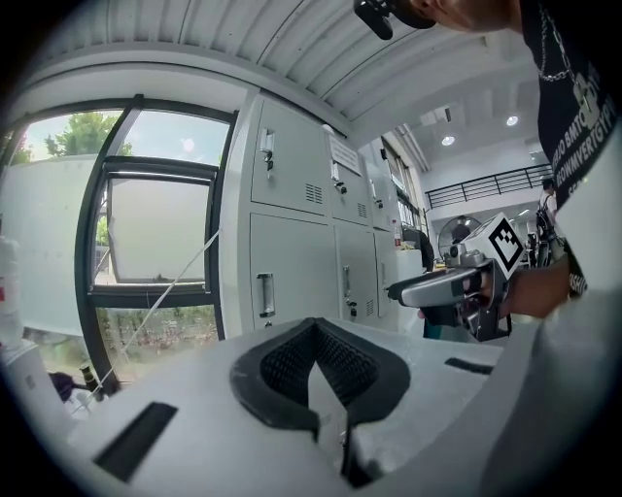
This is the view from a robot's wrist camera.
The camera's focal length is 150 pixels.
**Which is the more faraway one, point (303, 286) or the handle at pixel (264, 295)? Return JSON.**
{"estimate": "point (303, 286)"}

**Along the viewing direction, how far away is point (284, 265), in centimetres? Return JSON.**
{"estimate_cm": 38.4}

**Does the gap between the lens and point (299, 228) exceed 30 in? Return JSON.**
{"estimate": false}

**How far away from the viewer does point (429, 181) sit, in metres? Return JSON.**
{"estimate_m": 5.106}

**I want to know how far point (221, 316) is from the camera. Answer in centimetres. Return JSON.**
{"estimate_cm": 81.0}

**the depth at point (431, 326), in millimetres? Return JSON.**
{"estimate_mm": 1214}

